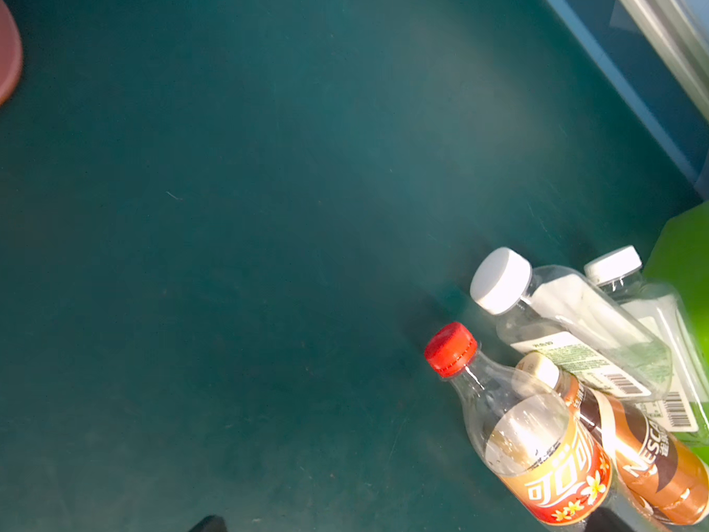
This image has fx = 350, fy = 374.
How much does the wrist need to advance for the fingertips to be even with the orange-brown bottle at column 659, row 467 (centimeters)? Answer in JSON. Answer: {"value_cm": 10.6}
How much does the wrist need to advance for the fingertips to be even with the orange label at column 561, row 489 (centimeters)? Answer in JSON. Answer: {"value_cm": 7.2}
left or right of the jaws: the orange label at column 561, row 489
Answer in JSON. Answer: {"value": "right"}
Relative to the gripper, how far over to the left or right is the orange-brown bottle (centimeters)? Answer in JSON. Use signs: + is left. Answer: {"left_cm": -17.6}
